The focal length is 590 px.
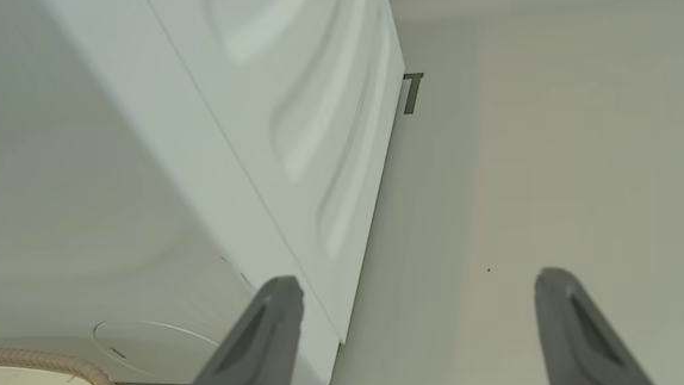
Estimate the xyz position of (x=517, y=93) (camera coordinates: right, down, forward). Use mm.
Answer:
(208, -117, 673)

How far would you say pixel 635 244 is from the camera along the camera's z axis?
49.5 centimetres

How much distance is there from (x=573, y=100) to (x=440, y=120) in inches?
6.04

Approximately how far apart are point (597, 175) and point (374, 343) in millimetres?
275

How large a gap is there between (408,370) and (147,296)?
0.215 meters

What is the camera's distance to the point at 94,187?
316 mm

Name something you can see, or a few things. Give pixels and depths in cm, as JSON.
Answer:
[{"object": "white washer", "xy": [137, 25], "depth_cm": 27.9}]

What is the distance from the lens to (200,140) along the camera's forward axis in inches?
12.63

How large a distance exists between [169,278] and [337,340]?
16.3cm

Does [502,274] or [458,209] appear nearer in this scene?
[502,274]

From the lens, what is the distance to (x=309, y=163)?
1.457ft

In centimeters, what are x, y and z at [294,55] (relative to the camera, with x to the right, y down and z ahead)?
(-3.2, -9.8, 43.0)

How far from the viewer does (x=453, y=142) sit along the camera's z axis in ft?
2.137

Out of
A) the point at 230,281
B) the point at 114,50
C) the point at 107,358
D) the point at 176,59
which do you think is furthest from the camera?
the point at 107,358

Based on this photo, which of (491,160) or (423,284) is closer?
(423,284)

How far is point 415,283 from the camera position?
1.767ft

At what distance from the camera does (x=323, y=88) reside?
48.3cm

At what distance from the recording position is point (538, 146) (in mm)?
609
